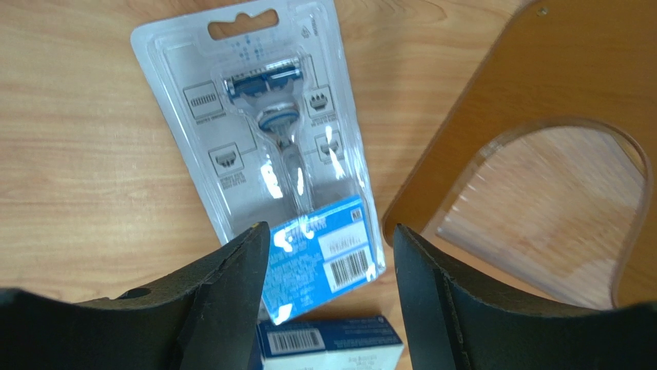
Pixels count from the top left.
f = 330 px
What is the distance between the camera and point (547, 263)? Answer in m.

0.338

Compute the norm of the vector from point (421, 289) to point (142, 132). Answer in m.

0.155

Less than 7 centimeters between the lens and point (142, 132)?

no

